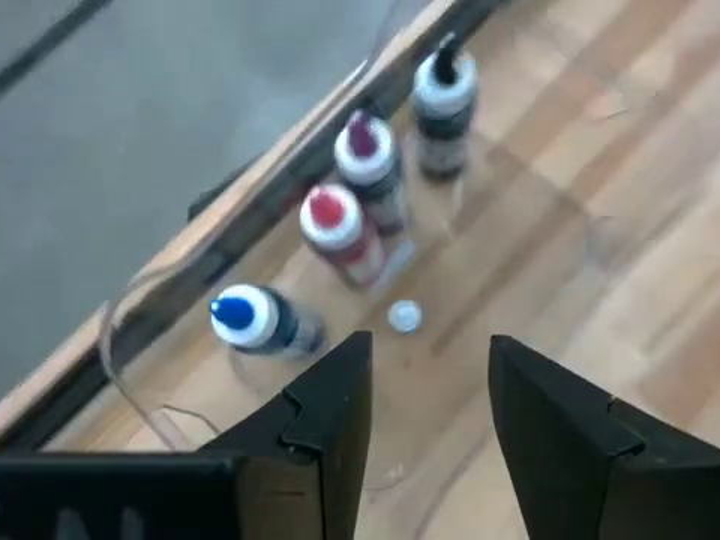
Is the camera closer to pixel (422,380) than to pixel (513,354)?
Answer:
No.
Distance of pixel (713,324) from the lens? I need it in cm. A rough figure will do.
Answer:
28 cm.
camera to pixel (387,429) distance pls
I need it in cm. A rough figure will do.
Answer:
30 cm.
